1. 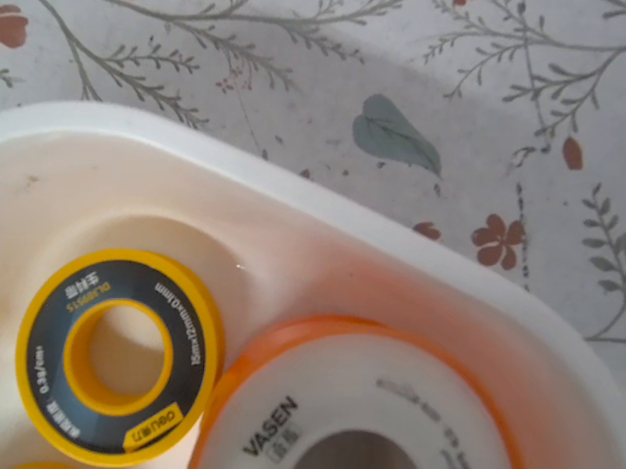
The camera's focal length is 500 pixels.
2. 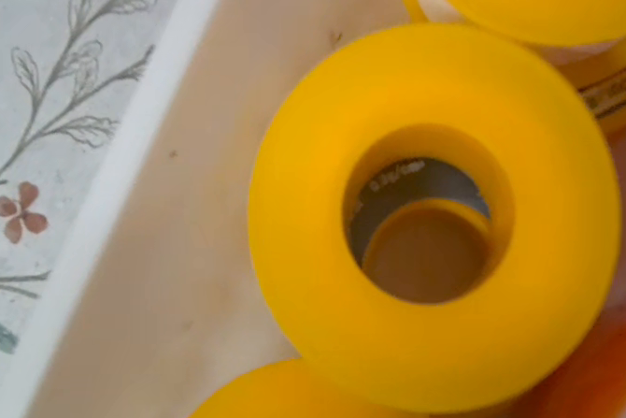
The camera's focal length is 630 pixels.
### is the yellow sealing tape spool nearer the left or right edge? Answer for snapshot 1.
left

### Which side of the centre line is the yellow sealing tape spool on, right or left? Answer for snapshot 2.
right

